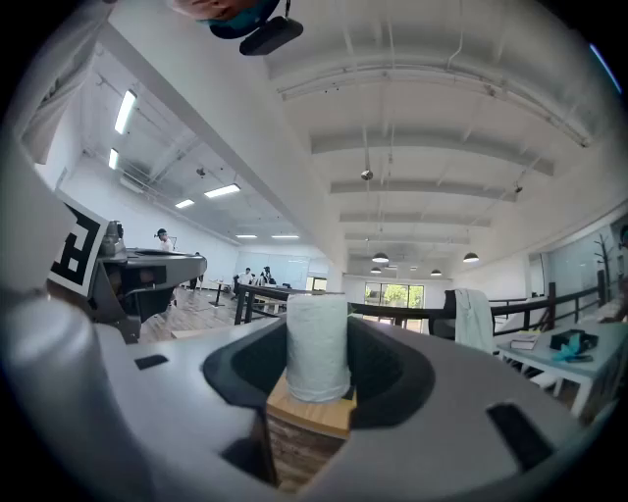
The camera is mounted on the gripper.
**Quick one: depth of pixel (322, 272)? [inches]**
About 251.3 inches.

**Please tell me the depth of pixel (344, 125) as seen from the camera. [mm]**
It's roughly 2016 millimeters from the lens.

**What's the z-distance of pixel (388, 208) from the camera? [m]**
That's 4.283 meters.

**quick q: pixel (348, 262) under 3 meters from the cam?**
Nope.

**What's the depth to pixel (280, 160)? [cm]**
Maybe 174.5 centimeters.

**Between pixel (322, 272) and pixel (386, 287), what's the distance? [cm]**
They're about 309.5 centimeters apart.

